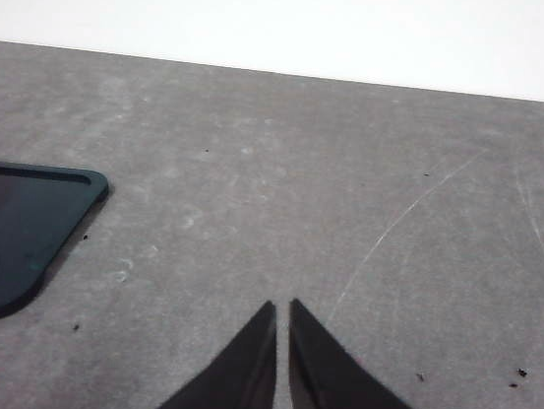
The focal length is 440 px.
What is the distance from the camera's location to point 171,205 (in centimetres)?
36.8

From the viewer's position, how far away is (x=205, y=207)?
1.212ft

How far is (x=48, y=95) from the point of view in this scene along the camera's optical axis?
539 millimetres

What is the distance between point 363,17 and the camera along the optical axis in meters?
0.630

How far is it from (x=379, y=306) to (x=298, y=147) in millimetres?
234

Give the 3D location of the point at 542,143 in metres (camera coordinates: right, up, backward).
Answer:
(0.338, 0.076, -0.551)

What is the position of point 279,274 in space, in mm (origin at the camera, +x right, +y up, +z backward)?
(6, -49, -308)

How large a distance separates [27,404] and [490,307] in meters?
0.279

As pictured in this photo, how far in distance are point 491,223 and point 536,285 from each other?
0.078 meters

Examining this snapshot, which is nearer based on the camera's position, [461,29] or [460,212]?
[460,212]

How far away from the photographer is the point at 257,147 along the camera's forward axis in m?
0.473

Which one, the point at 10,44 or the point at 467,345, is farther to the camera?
the point at 10,44

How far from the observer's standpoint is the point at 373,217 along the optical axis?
0.379 m

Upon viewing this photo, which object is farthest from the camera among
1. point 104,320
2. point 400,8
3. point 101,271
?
point 400,8

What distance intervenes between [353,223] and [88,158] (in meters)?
0.253

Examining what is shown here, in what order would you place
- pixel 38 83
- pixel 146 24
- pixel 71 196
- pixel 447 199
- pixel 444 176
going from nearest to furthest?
pixel 71 196 < pixel 447 199 < pixel 444 176 < pixel 38 83 < pixel 146 24

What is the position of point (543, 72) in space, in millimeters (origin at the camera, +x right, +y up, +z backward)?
(402, 196, -655)

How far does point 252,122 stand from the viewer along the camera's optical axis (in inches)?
20.66

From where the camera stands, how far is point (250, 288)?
11.60 inches

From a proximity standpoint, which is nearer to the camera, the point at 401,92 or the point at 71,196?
the point at 71,196

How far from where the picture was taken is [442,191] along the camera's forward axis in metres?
0.425

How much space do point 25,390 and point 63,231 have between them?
12.4 cm

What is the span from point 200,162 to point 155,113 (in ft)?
0.415
